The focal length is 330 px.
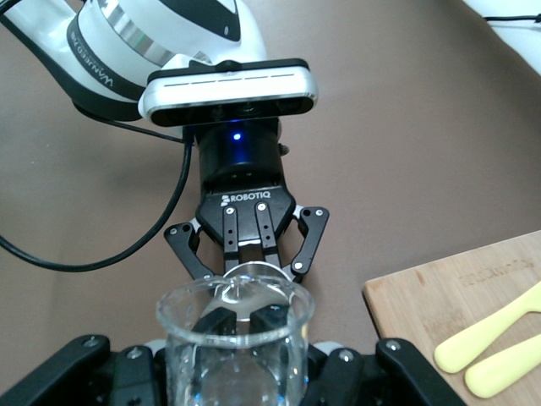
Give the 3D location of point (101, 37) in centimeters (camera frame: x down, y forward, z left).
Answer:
(-12.9, 25.0, 13.2)

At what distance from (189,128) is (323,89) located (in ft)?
1.017

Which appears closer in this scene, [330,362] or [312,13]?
[330,362]

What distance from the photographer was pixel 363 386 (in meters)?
0.097

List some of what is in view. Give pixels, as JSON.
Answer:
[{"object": "beaker", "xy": [232, 339]}]

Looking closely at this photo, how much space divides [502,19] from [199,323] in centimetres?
64.7

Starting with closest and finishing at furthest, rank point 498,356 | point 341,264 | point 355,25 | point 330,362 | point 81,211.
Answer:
point 330,362, point 498,356, point 341,264, point 81,211, point 355,25

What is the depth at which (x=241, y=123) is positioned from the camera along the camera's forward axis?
0.243 meters

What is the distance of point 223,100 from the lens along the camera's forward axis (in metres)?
0.193

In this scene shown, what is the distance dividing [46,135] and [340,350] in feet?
2.013

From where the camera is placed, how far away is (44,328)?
362 millimetres

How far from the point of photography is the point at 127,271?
38.3cm

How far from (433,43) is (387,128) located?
0.651 ft

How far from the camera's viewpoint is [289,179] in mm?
416

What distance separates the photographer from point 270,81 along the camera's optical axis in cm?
19.7

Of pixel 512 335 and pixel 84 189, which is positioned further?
pixel 84 189

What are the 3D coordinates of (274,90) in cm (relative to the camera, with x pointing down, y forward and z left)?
(-6.8, 19.5, -0.1)

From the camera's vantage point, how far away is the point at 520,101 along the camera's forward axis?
0.424m
